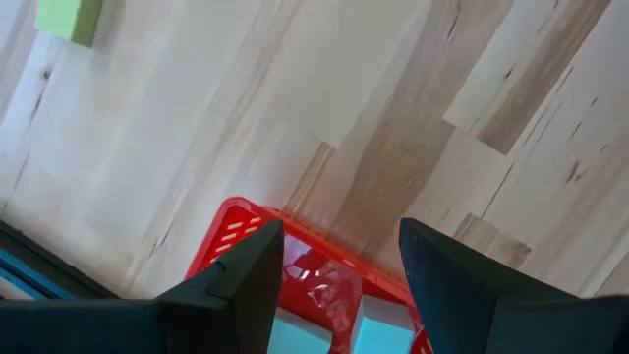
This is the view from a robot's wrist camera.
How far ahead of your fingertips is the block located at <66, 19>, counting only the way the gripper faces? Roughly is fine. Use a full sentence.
In the pointing direction, the distance still to close between the jaws and the block located at <66, 19> is 13 cm.
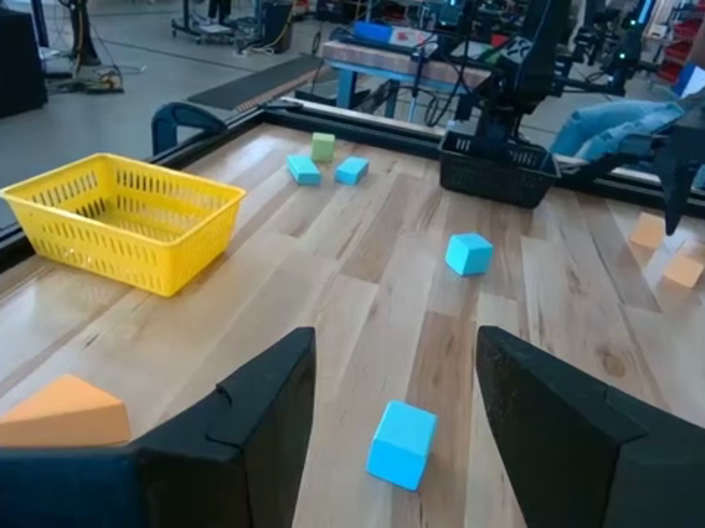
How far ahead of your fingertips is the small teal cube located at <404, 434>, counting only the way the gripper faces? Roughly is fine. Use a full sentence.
In the pointing direction, the distance still to close between the jaws and the small teal cube located at <404, 434> is 11 cm.
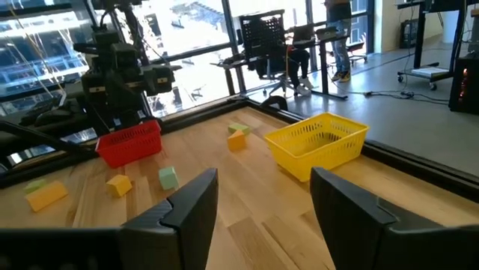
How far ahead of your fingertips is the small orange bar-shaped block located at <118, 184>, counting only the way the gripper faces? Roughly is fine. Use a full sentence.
In the pointing direction, the distance still to close between the jaws and the small orange bar-shaped block located at <118, 184> is 31 cm.
